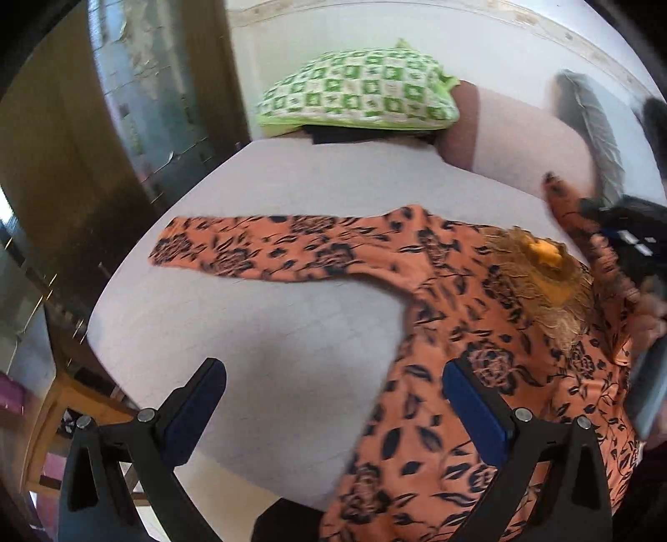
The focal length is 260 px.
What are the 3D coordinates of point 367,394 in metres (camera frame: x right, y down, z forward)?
(0.030, 0.097, 0.211)

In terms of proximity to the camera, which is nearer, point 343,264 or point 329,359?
point 329,359

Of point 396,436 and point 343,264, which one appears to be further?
point 343,264

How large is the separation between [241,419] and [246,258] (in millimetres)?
195

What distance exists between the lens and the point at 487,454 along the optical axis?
60 mm

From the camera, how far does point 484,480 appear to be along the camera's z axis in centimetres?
13.2

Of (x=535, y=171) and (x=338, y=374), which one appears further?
(x=535, y=171)

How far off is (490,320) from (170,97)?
1.062 metres

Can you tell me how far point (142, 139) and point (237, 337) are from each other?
81.7 centimetres

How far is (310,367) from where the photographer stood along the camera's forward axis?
0.753 ft

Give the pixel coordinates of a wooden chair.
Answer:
[68, 393]

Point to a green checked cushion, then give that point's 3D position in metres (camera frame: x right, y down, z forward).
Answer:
(359, 96), at (0.050, -0.373, 0.411)

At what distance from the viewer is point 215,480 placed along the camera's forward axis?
169 millimetres

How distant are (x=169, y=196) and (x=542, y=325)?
3.466 feet

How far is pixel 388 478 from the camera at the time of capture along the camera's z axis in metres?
0.152

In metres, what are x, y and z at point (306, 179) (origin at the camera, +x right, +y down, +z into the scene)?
(-0.048, -0.179, 0.415)

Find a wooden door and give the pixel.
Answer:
(63, 146)

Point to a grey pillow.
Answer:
(596, 125)

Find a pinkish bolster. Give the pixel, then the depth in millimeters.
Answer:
(521,142), 402 millimeters

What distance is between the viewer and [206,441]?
0.616ft

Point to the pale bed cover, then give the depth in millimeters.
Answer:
[271, 334], 252 millimeters

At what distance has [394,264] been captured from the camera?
281 mm

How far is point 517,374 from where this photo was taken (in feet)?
0.649
